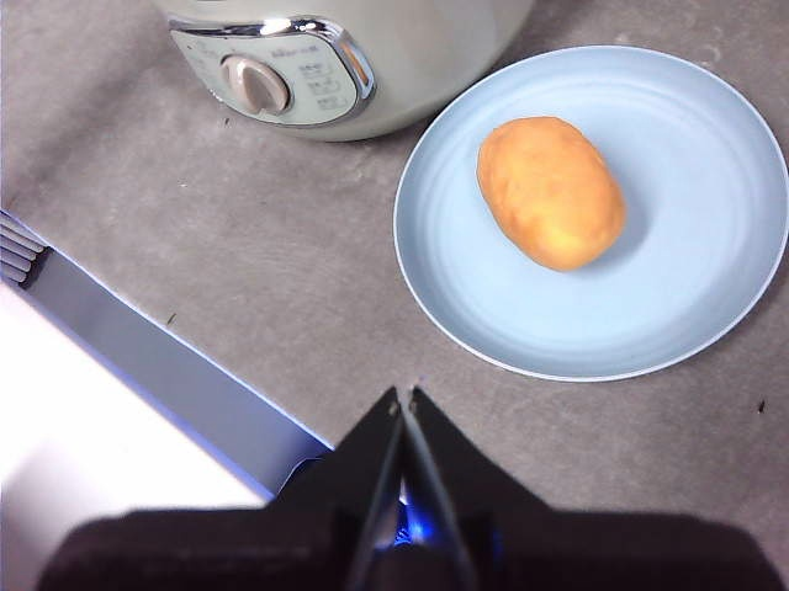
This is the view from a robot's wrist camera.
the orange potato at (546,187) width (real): 6cm
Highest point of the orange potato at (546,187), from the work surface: 6cm
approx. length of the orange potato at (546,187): 9cm
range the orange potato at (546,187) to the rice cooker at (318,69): 14cm
